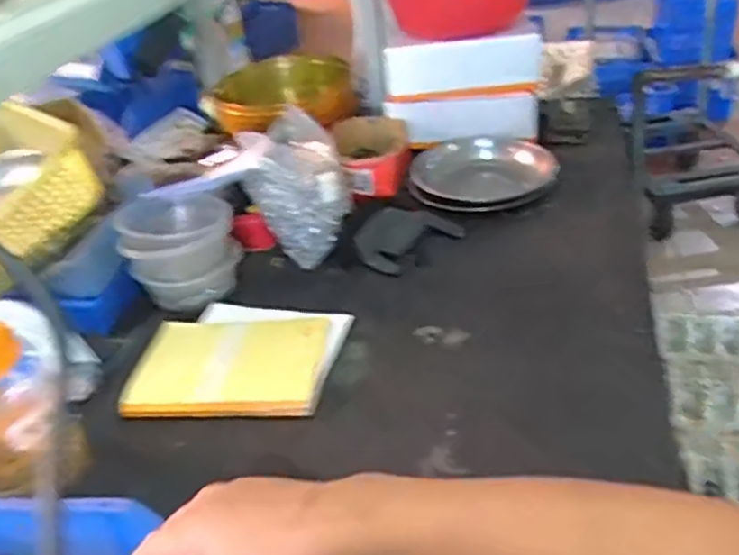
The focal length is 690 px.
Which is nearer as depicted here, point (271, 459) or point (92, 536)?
point (92, 536)

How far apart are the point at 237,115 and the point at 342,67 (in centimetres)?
22.3

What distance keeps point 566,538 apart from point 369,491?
4.42 inches

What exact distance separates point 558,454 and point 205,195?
525mm

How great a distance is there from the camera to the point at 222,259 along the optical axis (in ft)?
2.771

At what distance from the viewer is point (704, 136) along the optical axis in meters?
2.084

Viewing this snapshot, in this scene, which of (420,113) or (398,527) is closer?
(398,527)

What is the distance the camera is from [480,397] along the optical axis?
0.667 metres

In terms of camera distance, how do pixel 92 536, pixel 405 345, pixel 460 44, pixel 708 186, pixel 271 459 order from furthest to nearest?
pixel 708 186 → pixel 460 44 → pixel 405 345 → pixel 271 459 → pixel 92 536

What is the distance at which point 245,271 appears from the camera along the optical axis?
35.47 inches

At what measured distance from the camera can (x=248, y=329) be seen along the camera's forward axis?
82.2 cm

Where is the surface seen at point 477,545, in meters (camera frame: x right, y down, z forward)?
(0.056, 0.140, 0.362)

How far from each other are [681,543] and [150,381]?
595 millimetres

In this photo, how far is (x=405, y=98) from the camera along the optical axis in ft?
3.525

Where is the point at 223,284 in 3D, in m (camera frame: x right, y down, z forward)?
(-0.181, 0.008, 0.859)

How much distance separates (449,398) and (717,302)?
52.98 inches

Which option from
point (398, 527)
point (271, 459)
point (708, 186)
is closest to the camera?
point (398, 527)

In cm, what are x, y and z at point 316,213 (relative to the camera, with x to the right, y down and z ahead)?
(-7.0, -8.4, 91.4)

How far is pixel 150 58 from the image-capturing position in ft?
3.834

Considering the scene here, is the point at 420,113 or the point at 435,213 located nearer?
the point at 435,213

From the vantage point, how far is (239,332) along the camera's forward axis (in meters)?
0.821

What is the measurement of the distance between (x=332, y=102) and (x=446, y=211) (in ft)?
1.192

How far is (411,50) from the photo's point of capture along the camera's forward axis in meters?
1.045
